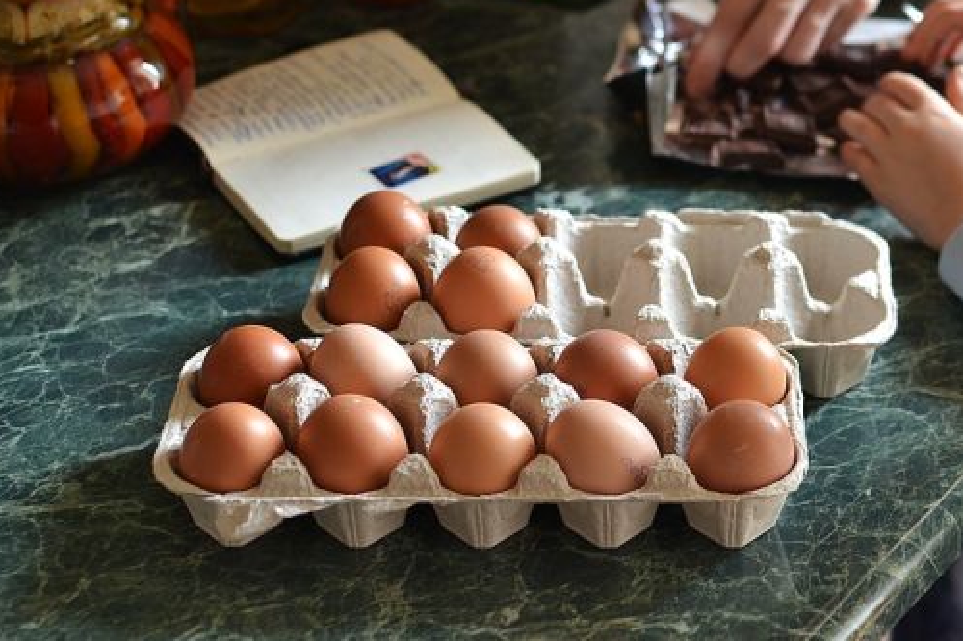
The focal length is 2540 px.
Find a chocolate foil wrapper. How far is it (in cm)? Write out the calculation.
Pixel: (761, 101)
Edge pixels: (607, 77), (938, 89)
Span in pixels = √((938 - 607)² + (89 - 77)²) = 331 px
Actual span ≈ 16.6 cm
Distance from the camera = focal length · actual span / span in pixels = 2540 · 16.6 / 331 = 127.4 cm
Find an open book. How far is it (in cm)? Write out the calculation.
Pixel: (349, 135)
Edge pixels: (191, 135), (519, 143)
Span in pixels = √((519 - 191)² + (143 - 135)²) = 328 px
Actual span ≈ 16.4 cm
Distance from the camera = focal length · actual span / span in pixels = 2540 · 16.4 / 328 = 127.0 cm
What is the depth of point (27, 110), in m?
1.19
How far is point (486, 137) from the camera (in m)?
1.27
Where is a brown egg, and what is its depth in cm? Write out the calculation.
Pixel: (740, 447)
Edge pixels: (684, 459), (790, 437)
Span in pixels = √((790 - 684)² + (459 - 437)²) = 108 px
Actual span ≈ 4.2 cm
Distance from the camera = focal length · actual span / span in pixels = 2540 · 4.2 / 108 = 98.8 cm
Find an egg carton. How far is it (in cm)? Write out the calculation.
Pixel: (499, 507)
Edge pixels: (158, 466), (806, 461)
Span in pixels = √((806 - 158)² + (466 - 461)²) = 648 px
Actual span ≈ 25.5 cm
Distance from the camera = focal length · actual span / span in pixels = 2540 · 25.5 / 648 = 100.0 cm
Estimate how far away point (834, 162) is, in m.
1.24
